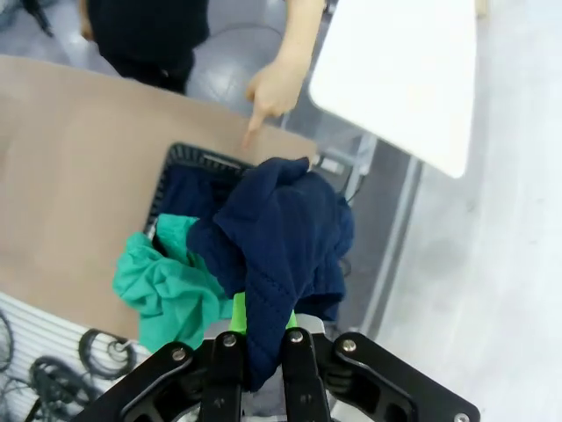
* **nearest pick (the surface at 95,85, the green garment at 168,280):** The green garment at 168,280.
